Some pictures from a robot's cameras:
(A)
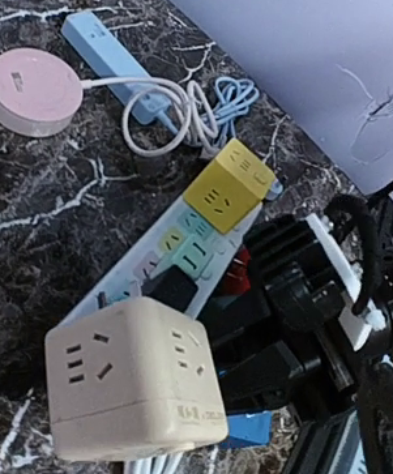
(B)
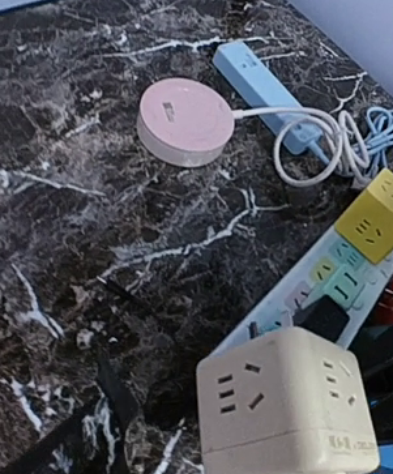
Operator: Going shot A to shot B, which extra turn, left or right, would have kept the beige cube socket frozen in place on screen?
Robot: right
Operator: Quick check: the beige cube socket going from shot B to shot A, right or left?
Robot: left
